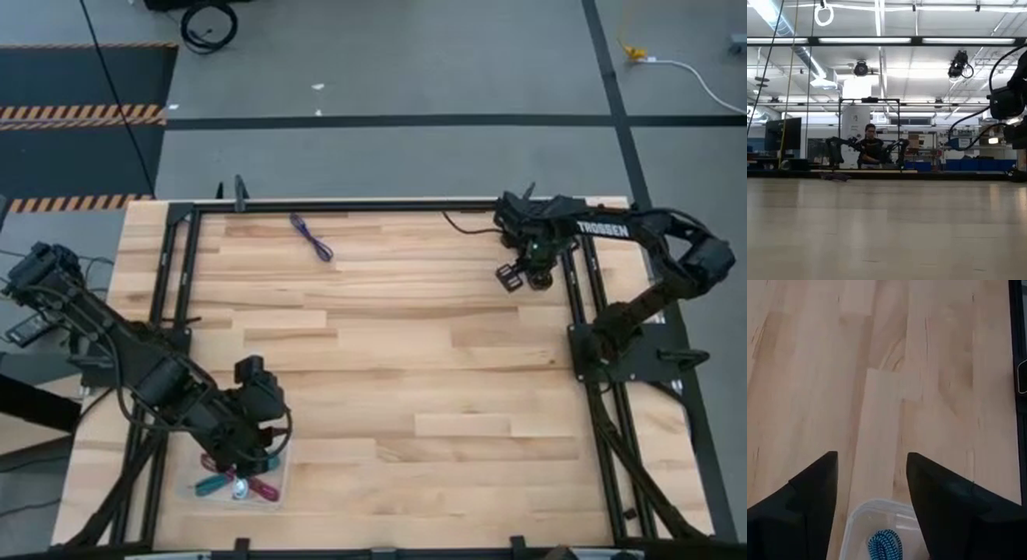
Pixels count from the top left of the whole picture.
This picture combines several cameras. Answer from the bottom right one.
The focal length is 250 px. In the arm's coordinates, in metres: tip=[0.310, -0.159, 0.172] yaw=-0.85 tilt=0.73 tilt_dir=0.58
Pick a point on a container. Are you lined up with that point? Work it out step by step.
Container: at (855, 521)
Spot straight below the gripper: (843, 498)
Offset right in the picture ≈ 0.012 m
Offset up in the picture ≈ -0.023 m
Picture right, in the arm's axes = (cos(yaw), sin(yaw)) = (cos(-0.85), sin(-0.85)) = (0.660, -0.751)
Picture up, in the arm's axes = (-sin(yaw), cos(yaw)) = (0.751, 0.660)
Move = offset right × picture right + offset up × picture up = 0.012 × (0.660, -0.751) + (-0.023) × (0.751, 0.660) = (-0.009, -0.024) m
Goal = tip + move = (0.310, -0.159) + (-0.009, -0.024) = (0.301, -0.183) m
Length of the move = √((-0.009)² + (-0.024)²) = 0.026 m
Lined up (within 0.02 m)? 0.026 ≥ 0.02, so no
